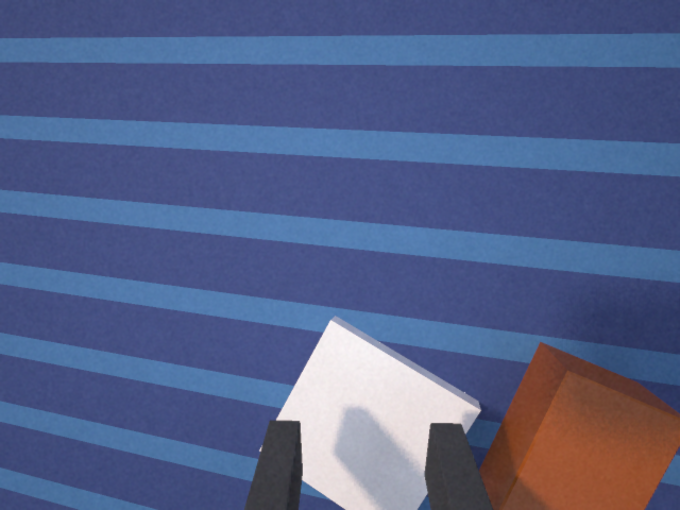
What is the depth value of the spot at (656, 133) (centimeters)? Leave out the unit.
12.9

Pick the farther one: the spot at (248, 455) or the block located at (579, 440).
spot at (248, 455)

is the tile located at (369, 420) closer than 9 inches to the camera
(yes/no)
yes

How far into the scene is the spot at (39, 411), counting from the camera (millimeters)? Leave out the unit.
189

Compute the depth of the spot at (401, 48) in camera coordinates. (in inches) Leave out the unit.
5.7

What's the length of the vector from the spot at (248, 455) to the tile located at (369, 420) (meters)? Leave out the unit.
0.057

